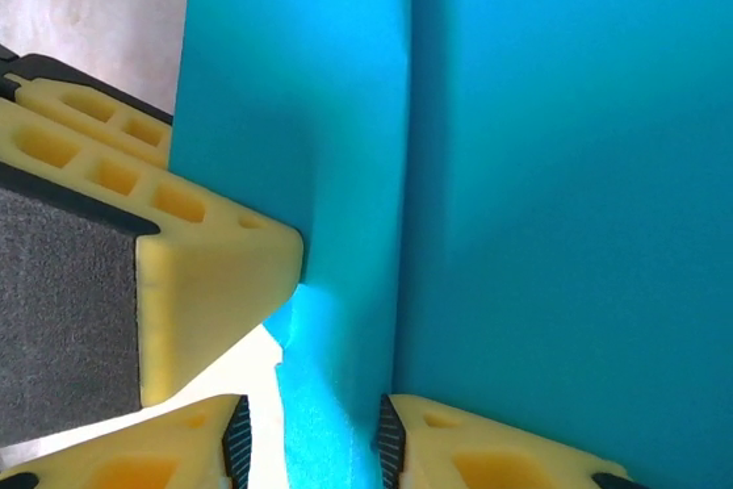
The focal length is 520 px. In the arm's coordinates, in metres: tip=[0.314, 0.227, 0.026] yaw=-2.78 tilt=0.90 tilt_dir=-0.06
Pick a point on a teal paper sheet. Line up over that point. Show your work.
Teal paper sheet: at (565, 313)
Going straight down, the gripper lands at: (358, 400)
Error right in the image ~ 0.036 m
Error up in the image ~ 0.025 m
Image right, in the arm's axes = (cos(yaw), sin(yaw)) = (cos(-2.78), sin(-2.78)) = (-0.935, -0.354)
Image up, in the arm's axes = (-sin(yaw), cos(yaw)) = (0.354, -0.935)
Move = error right * image right + error up * image up = 0.036 * (-0.935, -0.354) + 0.025 * (0.354, -0.935) = (-0.025, -0.036) m
New position = tip + move = (0.314, 0.227) + (-0.025, -0.036) = (0.289, 0.191) m
Distance to move = sqrt((-0.025)**2 + (-0.036)**2) = 0.044 m
Lined up to begin with (within 0.02 m)? 0.044 >= 0.02, so no
